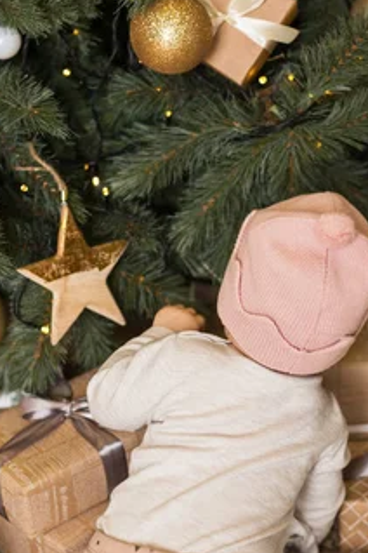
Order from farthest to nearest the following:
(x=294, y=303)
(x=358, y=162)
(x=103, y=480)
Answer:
(x=358, y=162) → (x=103, y=480) → (x=294, y=303)

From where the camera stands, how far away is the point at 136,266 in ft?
5.43

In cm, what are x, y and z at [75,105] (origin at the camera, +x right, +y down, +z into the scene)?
(-20, -32, 169)

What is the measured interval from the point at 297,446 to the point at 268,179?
19.2 inches

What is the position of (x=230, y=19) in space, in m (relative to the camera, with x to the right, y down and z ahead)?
(0.07, -0.41, 1.45)

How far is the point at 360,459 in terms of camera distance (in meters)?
1.58

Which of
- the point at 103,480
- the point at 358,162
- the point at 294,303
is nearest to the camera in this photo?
the point at 294,303

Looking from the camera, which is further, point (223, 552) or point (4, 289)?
point (4, 289)

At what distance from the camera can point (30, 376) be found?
1568 millimetres

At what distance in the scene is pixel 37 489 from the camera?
4.64 feet

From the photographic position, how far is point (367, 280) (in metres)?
1.19

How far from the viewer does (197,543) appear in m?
1.22

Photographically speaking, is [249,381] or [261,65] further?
[261,65]

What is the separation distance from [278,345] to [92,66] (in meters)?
0.74

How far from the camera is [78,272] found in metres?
1.51

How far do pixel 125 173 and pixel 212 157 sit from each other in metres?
0.15

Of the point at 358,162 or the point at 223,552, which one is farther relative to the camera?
the point at 358,162

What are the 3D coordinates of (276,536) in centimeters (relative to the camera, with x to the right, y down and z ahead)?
(13, 38, 130)

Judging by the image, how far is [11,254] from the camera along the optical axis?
1570 millimetres

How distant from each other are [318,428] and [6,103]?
70cm

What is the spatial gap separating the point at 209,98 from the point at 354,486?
0.71m

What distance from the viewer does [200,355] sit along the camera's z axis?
1.28 meters

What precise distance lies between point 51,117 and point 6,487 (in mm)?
592
